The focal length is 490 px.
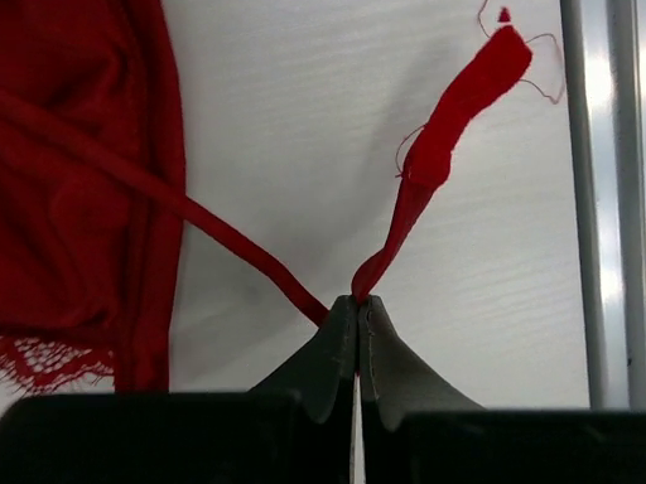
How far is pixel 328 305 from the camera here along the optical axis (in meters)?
0.17

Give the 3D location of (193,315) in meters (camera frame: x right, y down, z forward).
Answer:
(-0.044, 0.025, 0.171)

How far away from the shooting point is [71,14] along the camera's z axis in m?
0.13

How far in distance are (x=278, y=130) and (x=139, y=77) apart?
42mm

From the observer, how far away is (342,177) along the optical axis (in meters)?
0.16

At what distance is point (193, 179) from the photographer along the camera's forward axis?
159 mm

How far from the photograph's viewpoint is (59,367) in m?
0.16

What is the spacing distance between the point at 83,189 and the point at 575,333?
175mm

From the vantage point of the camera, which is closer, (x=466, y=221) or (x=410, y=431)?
(x=410, y=431)

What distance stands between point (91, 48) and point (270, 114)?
0.166 ft

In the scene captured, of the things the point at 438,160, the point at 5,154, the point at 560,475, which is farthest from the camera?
the point at 438,160

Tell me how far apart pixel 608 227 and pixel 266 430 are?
0.17 metres

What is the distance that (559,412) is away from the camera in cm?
3.2

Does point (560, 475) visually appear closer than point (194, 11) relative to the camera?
Yes

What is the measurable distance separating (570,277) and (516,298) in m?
0.02

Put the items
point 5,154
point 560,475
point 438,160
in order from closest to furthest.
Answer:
point 560,475, point 5,154, point 438,160

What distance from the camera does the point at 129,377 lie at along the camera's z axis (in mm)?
162

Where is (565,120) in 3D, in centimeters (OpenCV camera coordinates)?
(8.1, -4.1, 15.9)

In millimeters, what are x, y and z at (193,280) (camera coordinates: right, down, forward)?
(-43, 13, 168)

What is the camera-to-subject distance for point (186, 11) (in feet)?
0.48

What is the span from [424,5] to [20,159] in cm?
12.2

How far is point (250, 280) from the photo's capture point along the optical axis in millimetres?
169
